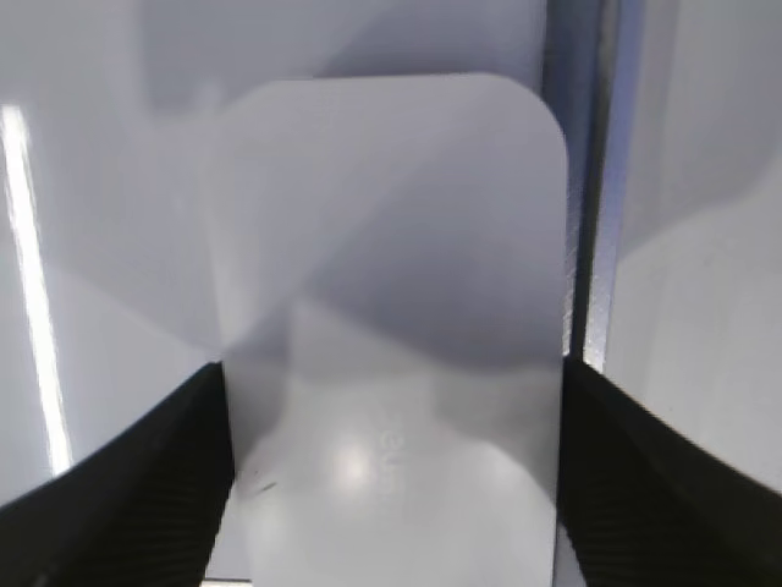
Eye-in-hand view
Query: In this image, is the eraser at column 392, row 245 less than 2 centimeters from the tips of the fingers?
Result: nope
